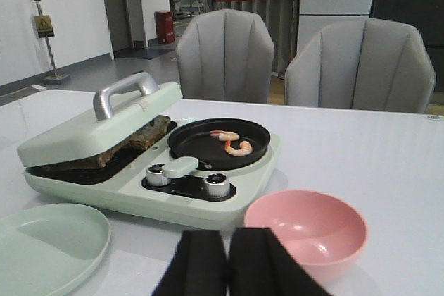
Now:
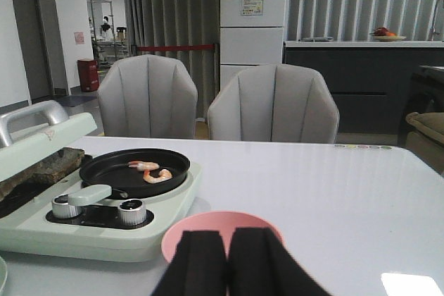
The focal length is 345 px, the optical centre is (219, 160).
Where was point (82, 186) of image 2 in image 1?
[171, 155]
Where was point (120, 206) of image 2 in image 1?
[206, 180]
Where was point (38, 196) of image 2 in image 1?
[133, 162]
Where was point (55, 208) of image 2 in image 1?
[149, 176]
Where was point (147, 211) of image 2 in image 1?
[230, 185]
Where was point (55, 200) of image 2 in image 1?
[149, 169]
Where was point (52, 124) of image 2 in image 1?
[144, 95]
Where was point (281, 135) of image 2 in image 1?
[364, 99]
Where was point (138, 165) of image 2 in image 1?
[219, 135]
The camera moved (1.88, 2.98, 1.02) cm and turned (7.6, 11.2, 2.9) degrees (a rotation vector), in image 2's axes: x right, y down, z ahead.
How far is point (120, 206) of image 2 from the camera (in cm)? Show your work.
Match in image 1: (206, 180)
Lens distortion: small
Corrected for the turn = (206, 180) rotated by (-7.6, -11.2, -2.9) degrees = (138, 230)
Disparity in y = 230 − 206 = 24 px
Pixels from centre = 230 − 160 = 70 px
Depth = (focal length × move down − pixels from centre × move ahead) ÷ disparity = (345 × 2.98 − 70 × 1.02) ÷ 24 = (1028.1 − 71.4) ÷ 24 = 956.7 ÷ 24 = 39.9 cm
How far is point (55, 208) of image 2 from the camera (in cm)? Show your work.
Match in image 1: (149, 176)
Lens distortion: small
Corrected for the turn = (149, 176) rotated by (-7.6, -11.2, -2.9) degrees = (75, 231)
Disparity in y = 231 − 208 = 23 px
Pixels from centre = 231 − 160 = 71 px
Depth = (focal length × move down − pixels from centre × move ahead) ÷ disparity = (345 × 2.98 − 71 × 1.02) ÷ 23 = (1028.1 − 72.42) ÷ 23 = 955.68 ÷ 23 = 41.6 cm
